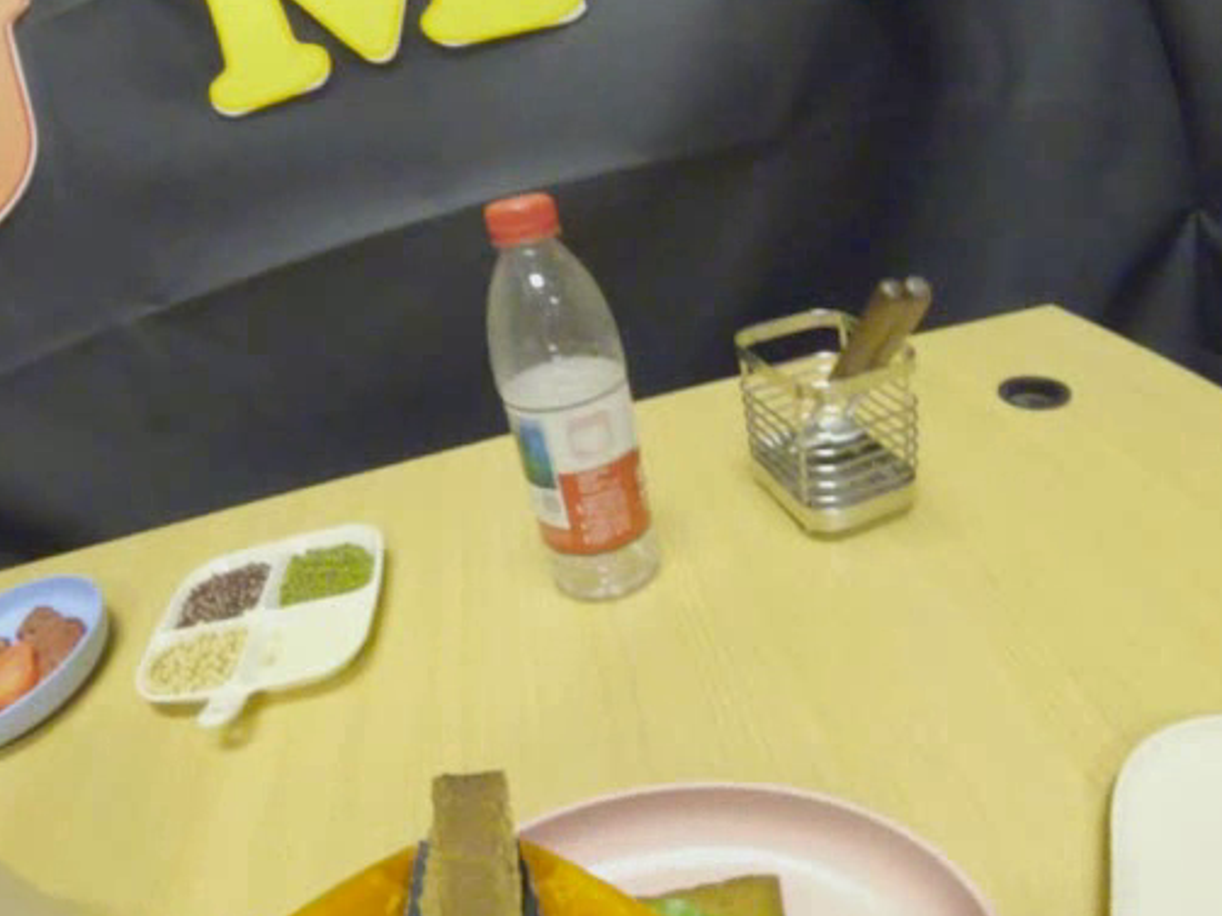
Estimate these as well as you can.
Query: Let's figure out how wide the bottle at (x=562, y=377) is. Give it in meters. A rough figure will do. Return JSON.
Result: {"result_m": 0.06}
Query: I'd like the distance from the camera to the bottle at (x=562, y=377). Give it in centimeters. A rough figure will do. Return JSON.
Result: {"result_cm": 34}
